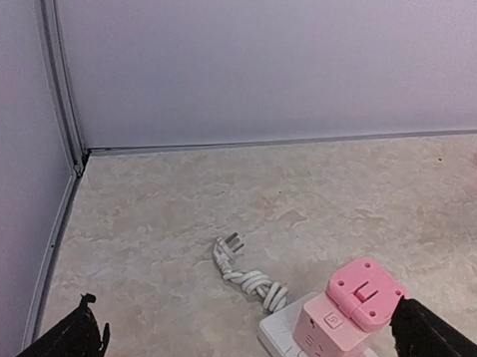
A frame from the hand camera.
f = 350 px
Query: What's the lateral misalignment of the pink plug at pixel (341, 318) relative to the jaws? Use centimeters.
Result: To line the gripper up with the pink plug at pixel (341, 318), it needs to move 8.4 cm right.
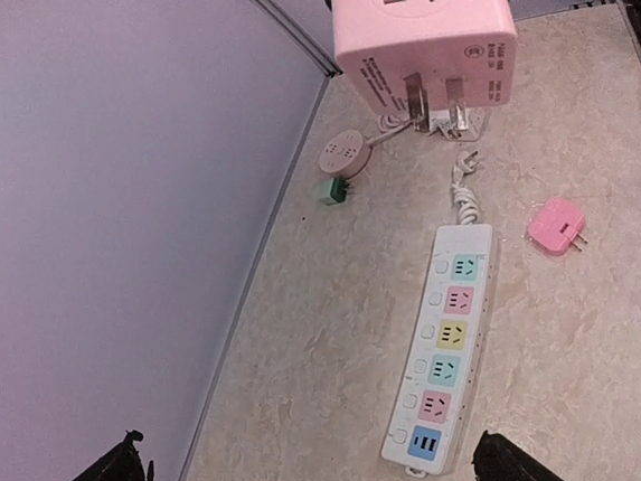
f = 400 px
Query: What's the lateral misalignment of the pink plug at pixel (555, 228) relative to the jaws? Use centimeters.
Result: To line the gripper up with the pink plug at pixel (555, 228), it needs to move 29.5 cm right.
